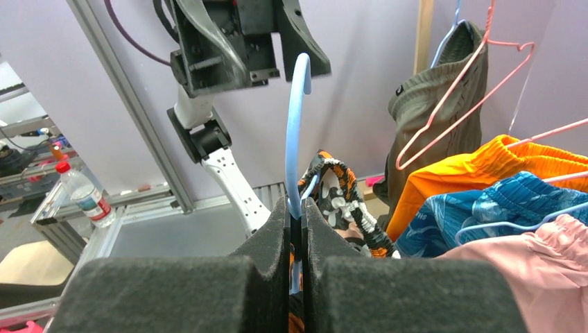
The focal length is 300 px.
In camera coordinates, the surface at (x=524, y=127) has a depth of 0.897 m.
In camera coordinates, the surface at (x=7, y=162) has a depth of 1.279 m.
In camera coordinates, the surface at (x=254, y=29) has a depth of 0.296 m.
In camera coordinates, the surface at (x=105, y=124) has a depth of 0.906 m.
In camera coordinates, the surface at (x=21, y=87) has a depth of 0.946 m.
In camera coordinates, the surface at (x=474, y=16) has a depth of 0.697 m.
